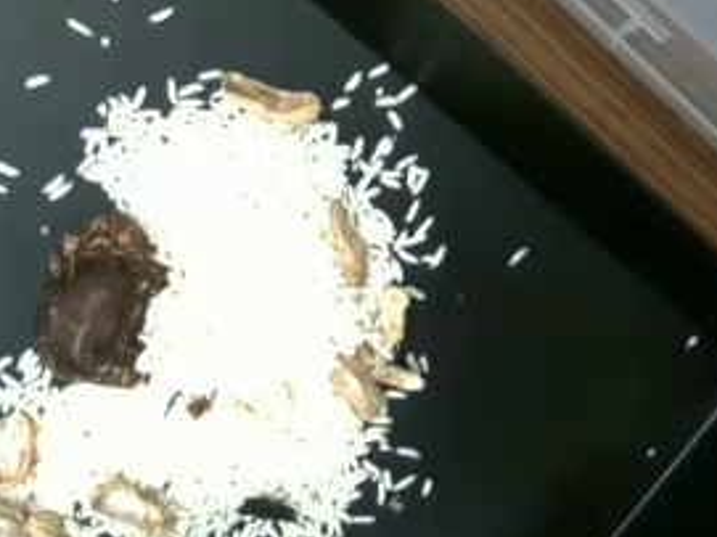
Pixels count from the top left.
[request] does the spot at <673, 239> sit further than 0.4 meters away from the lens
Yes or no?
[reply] no
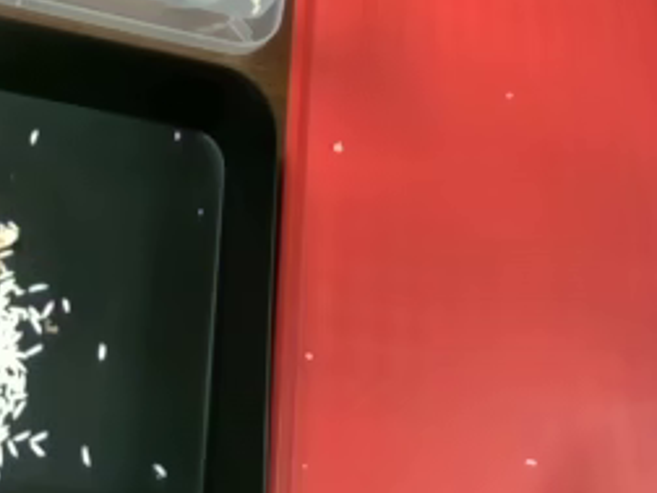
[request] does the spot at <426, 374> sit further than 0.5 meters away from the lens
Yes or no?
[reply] no
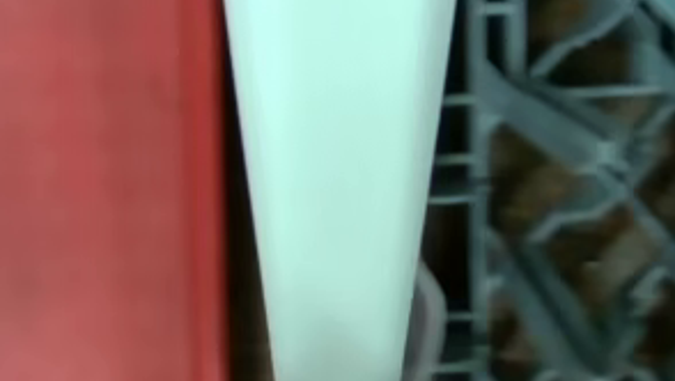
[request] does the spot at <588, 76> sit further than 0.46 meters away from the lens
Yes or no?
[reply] no
